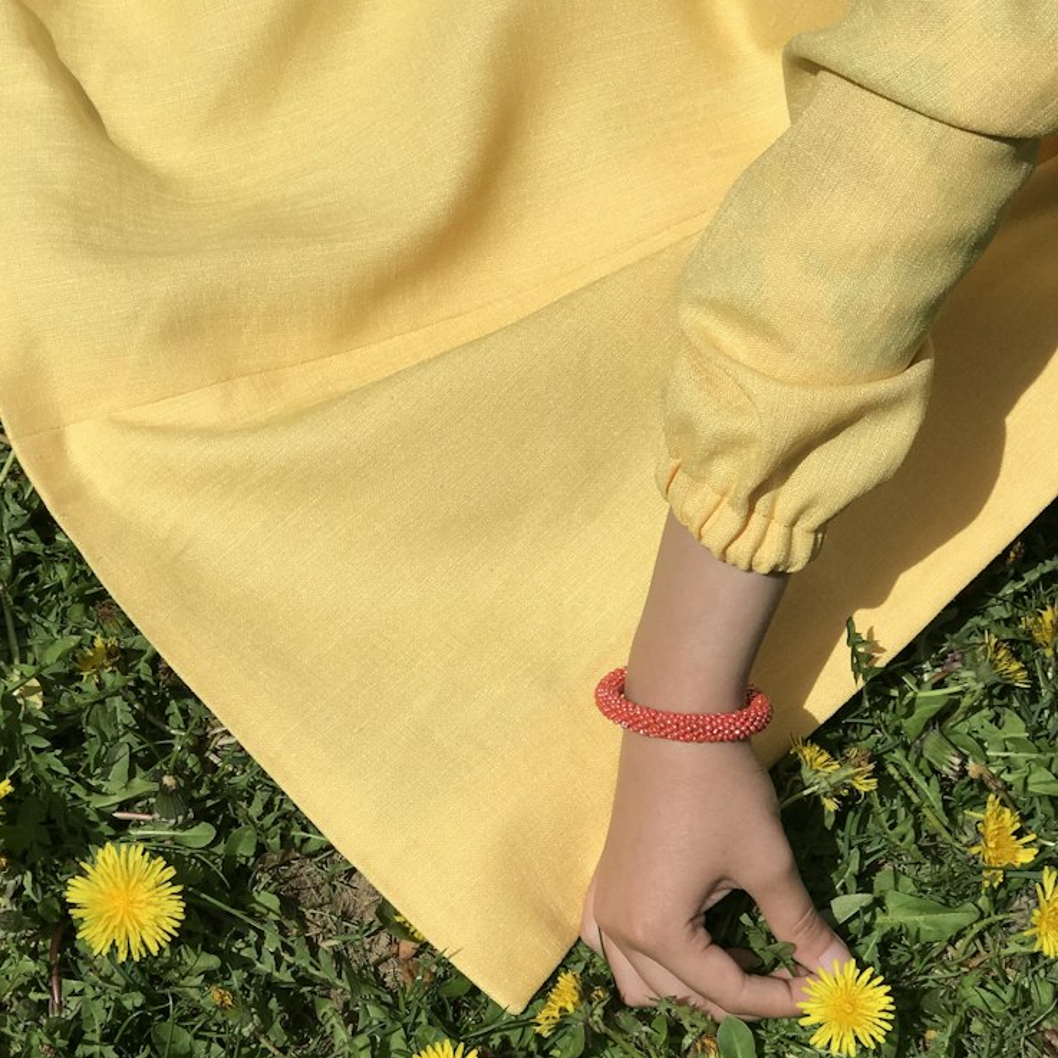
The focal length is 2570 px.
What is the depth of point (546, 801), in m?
1.043
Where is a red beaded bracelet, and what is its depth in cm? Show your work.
Position in the image: (679, 719)
Edge pixels: (596, 702), (765, 724)
Size in pixels = sqrt((765 - 596)^2 + (724 - 702)^2) = 170 px
Actual size ≈ 6.6 cm
Depth = focal length * actual size / size in pixels = 2570 * 6.6 / 170 = 99.8 cm
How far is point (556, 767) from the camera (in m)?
1.044
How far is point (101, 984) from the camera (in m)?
1.113
